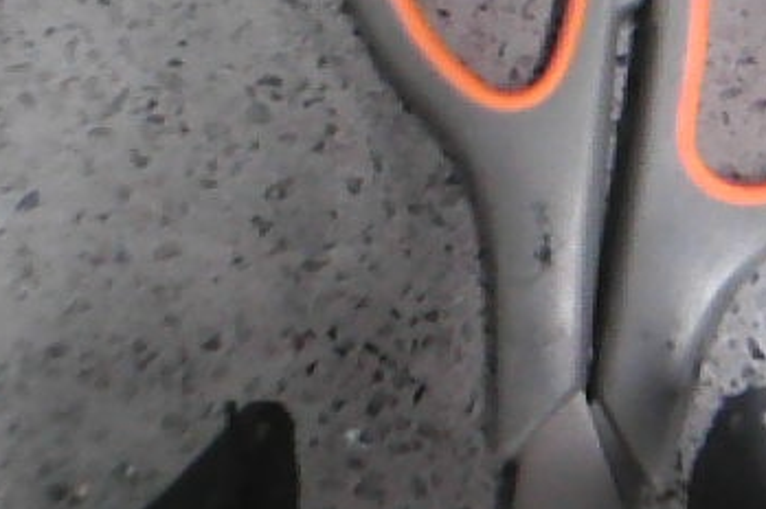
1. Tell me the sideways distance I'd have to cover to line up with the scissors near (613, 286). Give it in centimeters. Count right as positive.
1.6
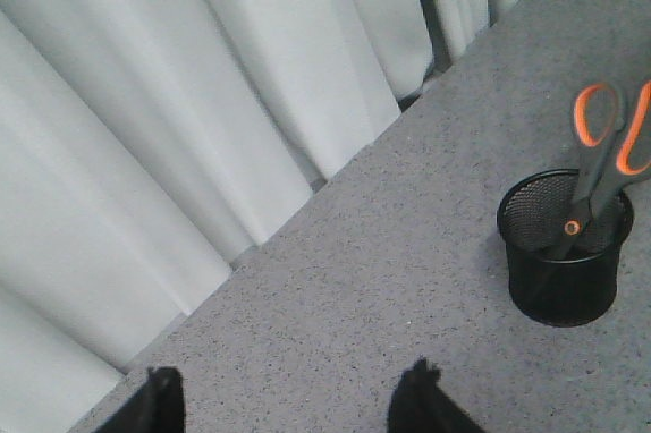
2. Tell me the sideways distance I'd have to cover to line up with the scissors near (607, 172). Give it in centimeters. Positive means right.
22.9
